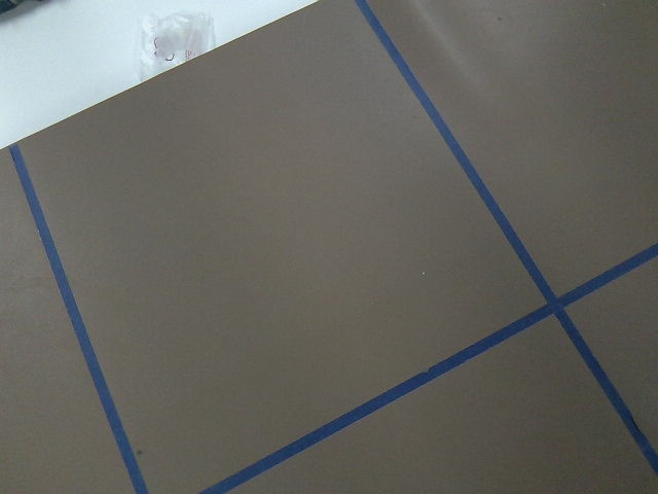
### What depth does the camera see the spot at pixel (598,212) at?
About 47.7 centimeters from the camera.

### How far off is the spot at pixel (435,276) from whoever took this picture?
Looks like 46.5 centimeters.

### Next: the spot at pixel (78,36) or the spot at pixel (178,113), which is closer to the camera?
The spot at pixel (178,113) is closer to the camera.

